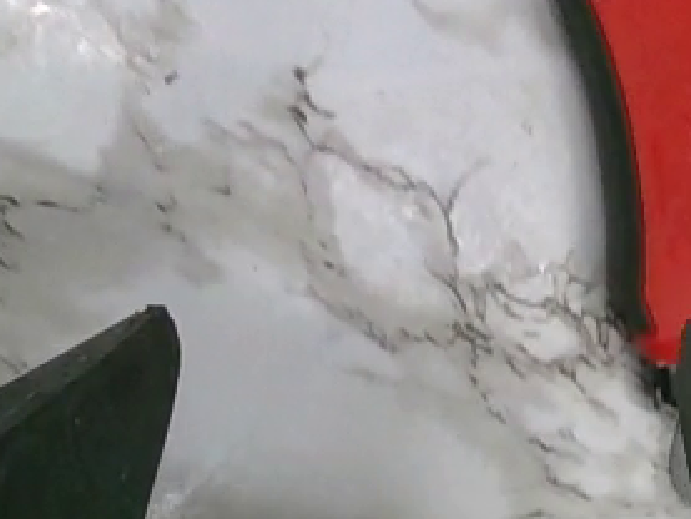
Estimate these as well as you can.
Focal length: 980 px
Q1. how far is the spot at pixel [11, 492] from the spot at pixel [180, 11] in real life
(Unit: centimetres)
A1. 16.0 cm

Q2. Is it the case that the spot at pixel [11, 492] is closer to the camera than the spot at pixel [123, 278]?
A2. Yes

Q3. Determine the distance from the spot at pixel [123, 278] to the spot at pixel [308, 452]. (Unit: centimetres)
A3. 6.6 cm

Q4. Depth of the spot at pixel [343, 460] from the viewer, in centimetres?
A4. 26.4 cm

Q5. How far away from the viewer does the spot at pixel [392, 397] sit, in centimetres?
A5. 26.7 cm

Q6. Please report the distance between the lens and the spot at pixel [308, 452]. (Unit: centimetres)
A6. 26.1 cm

